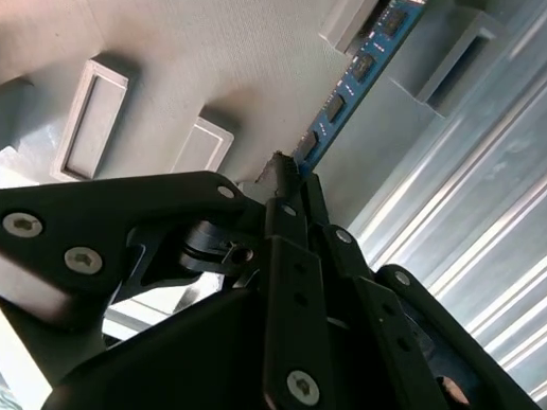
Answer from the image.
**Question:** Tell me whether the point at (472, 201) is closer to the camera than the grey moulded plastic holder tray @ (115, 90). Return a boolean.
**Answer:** false

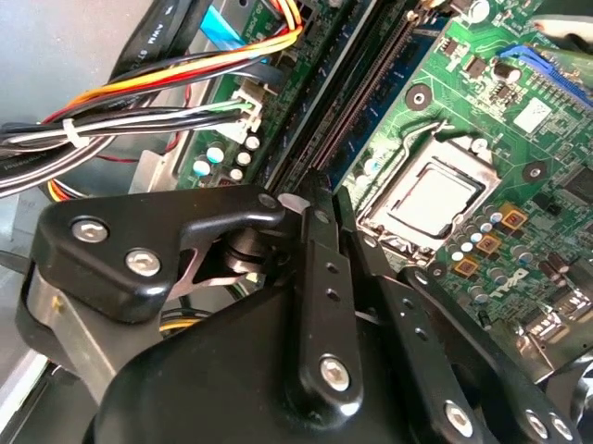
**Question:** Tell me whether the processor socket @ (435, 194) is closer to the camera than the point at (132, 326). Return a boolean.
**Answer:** false

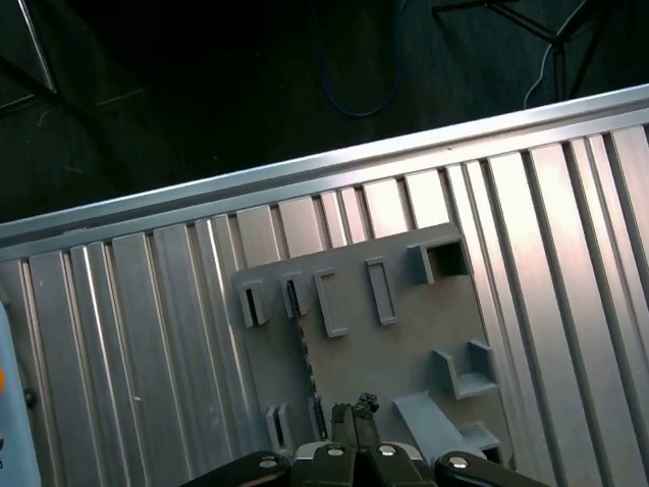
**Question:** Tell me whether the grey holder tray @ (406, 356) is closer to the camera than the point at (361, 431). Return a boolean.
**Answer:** false

